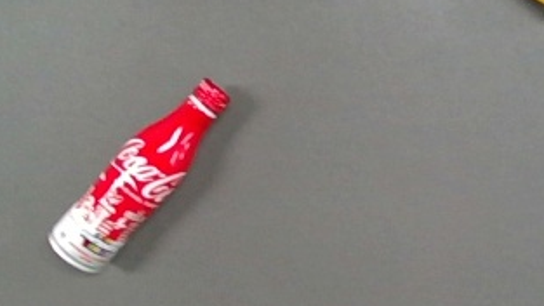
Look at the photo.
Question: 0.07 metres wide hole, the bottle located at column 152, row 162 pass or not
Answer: Yes.

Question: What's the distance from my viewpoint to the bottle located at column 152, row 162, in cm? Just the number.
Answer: 53.1

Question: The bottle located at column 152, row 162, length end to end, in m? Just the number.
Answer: 0.196

